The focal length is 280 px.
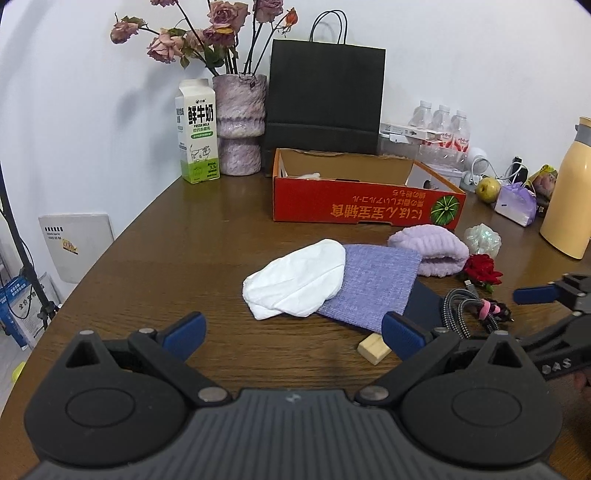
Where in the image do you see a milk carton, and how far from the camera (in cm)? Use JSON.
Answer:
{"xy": [198, 131], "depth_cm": 52.7}

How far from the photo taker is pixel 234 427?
4.7 centimetres

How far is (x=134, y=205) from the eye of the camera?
777mm

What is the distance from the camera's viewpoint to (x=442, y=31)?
0.510m

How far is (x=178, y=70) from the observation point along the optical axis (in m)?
0.581

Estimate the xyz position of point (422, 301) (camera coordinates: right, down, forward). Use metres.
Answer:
(0.124, 0.054, 0.243)

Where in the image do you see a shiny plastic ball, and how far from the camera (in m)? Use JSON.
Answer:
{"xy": [482, 240], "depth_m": 0.324}

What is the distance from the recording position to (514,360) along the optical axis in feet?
0.211

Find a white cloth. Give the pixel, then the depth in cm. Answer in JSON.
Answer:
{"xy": [296, 283], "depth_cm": 26.3}

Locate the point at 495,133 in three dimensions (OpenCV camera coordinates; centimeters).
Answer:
(64.4, -36.1, 65.1)

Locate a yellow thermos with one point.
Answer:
(573,192)

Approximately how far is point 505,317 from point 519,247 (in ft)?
0.921

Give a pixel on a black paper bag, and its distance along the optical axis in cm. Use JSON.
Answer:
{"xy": [325, 96], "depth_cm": 54.1}

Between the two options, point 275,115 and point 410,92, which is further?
point 410,92

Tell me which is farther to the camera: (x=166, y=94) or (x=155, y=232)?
(x=166, y=94)

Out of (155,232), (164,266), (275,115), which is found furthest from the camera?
(275,115)

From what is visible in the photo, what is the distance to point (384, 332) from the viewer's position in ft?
0.431

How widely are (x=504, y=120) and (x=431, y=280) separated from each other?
749 millimetres

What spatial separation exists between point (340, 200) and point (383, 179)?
27.3 cm

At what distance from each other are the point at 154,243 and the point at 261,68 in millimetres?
522

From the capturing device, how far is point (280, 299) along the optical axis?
0.253 m

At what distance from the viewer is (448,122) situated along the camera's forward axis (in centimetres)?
64.0

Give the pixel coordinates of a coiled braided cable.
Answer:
(468, 302)
